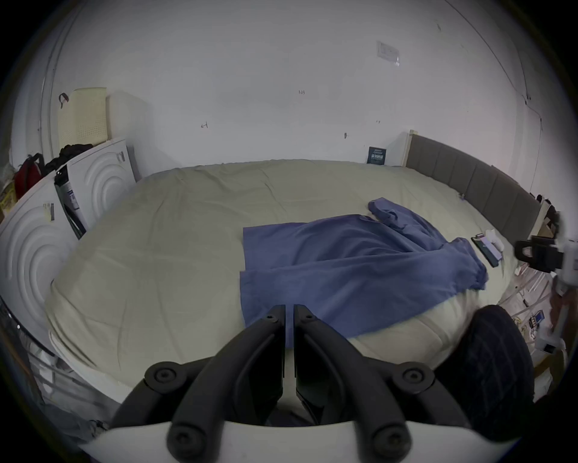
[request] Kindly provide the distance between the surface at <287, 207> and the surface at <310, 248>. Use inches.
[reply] 7.4 inches
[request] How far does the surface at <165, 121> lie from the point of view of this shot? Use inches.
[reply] 31.8 inches
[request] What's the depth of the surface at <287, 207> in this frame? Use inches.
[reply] 20.1 inches
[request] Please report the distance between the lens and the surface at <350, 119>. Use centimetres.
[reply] 100.6 centimetres
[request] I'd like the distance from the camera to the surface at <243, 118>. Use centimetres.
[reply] 92.0 centimetres
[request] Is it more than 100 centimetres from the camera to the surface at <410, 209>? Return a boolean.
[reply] false
